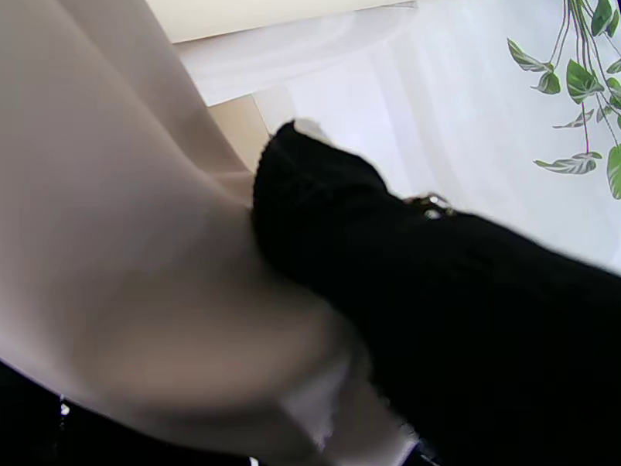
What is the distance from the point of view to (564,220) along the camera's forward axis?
753 millimetres

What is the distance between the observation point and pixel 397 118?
0.641 metres

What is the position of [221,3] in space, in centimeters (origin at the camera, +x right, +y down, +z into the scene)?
(-8.2, -21.2, 38.3)

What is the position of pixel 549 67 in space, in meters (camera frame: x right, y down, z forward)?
(0.389, -0.275, 0.791)

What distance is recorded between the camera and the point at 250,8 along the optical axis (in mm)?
426

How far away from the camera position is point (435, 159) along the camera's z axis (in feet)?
2.175

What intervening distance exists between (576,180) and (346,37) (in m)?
0.454

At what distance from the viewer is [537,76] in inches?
30.56

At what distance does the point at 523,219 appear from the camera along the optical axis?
0.718m

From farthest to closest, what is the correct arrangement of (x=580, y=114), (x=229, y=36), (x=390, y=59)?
(x=580, y=114) → (x=390, y=59) → (x=229, y=36)

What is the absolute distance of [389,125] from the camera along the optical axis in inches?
24.91

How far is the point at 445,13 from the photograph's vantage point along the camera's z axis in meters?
0.705

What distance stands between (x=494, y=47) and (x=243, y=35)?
45.1cm

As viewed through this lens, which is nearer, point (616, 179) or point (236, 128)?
point (236, 128)

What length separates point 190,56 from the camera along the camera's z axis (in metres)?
0.442

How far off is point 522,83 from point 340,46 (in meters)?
0.339

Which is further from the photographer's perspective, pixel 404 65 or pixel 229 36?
pixel 404 65

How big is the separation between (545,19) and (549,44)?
44 millimetres

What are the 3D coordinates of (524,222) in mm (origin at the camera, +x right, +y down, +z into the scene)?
(319, -15, 718)

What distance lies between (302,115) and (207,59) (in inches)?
5.60

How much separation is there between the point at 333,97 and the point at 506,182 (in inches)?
12.38

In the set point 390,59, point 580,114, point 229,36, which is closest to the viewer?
point 229,36
